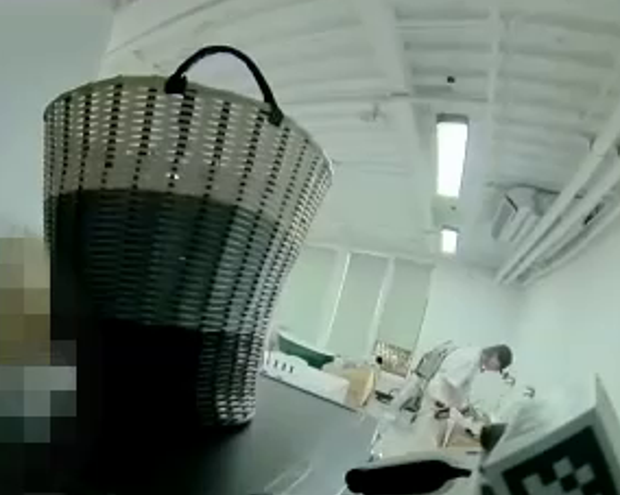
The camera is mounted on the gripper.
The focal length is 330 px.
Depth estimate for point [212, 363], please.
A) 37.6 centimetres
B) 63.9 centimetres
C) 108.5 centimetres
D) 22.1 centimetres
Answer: A
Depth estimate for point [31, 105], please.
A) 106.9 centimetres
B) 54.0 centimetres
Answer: A
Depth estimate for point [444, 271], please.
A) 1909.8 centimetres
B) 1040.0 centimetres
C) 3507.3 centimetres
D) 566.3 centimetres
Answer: D
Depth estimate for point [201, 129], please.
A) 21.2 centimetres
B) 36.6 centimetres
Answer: B
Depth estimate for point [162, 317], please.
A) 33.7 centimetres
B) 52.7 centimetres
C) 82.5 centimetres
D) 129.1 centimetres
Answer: A
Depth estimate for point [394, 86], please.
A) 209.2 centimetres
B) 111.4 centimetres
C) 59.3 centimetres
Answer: A
